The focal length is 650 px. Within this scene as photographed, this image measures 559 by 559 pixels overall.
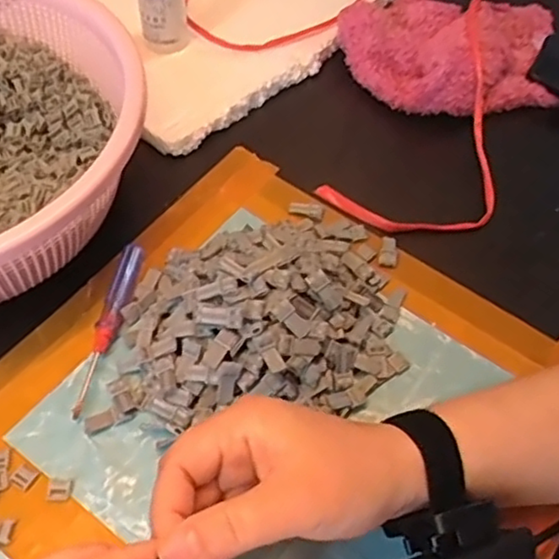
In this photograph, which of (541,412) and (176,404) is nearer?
(541,412)

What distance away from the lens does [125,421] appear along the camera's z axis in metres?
0.395

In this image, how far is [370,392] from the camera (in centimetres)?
41.4

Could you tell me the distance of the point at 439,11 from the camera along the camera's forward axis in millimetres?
535

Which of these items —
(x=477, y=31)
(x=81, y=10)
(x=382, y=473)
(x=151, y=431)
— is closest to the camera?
(x=382, y=473)

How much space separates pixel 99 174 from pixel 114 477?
17.3cm

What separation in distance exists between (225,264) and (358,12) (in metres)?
0.262

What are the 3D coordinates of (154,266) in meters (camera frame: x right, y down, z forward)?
(-0.087, -0.009, 0.455)

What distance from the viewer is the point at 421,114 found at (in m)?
0.530

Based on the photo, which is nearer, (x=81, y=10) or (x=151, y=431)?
(x=151, y=431)

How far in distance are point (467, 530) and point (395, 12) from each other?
0.419 m

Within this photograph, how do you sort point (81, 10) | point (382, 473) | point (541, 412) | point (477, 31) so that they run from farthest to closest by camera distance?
1. point (477, 31)
2. point (81, 10)
3. point (541, 412)
4. point (382, 473)

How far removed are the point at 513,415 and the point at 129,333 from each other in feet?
0.778

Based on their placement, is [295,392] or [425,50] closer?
[295,392]

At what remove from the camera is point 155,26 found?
52.5 centimetres

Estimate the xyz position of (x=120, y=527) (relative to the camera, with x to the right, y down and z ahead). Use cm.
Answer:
(-8.7, 13.5, 36.1)

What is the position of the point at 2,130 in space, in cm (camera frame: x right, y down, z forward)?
(-20.2, -10.9, 47.5)

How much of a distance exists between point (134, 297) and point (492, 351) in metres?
0.241

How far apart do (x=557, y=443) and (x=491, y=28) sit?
34.9 cm

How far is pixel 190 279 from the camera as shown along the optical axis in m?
0.431

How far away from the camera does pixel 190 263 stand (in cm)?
44.5

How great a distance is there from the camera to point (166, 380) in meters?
0.396

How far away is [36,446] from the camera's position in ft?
1.266
